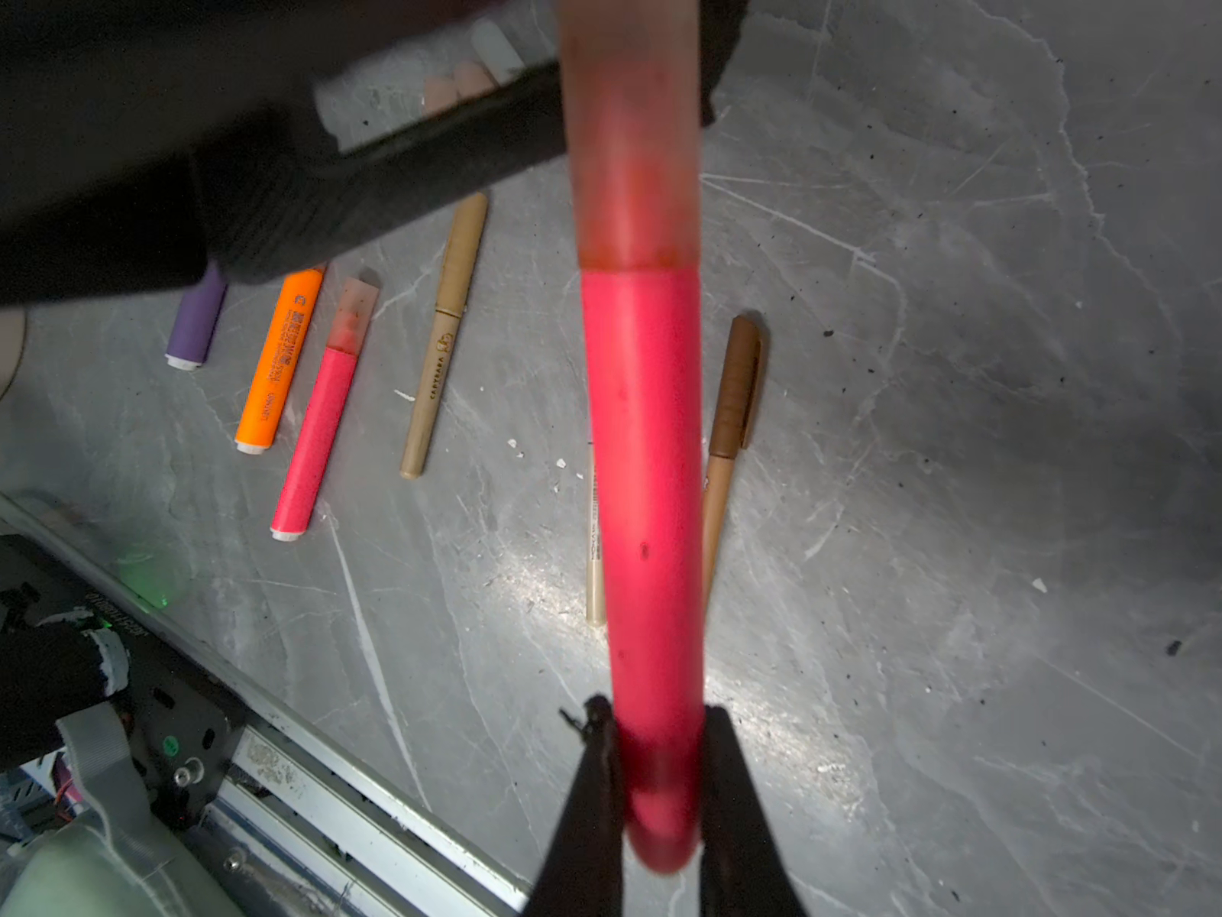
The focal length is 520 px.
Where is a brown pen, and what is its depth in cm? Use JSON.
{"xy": [738, 396], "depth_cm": 22.5}
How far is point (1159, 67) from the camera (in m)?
0.206
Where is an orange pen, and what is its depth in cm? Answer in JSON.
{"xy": [274, 383], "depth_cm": 27.1}
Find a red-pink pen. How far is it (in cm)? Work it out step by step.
Position in the image: (356, 303)
Opposite edges: (284, 540), (363, 283)
Apparent span = sqrt((363 - 284)**2 + (540 - 283)**2) = 269 px
Physical span ~ 13.1 cm
Depth = focal length * physical span / apparent span = 520 * 13.1 / 269 = 25.3 cm
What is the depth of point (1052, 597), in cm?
21.0
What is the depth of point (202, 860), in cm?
27.8
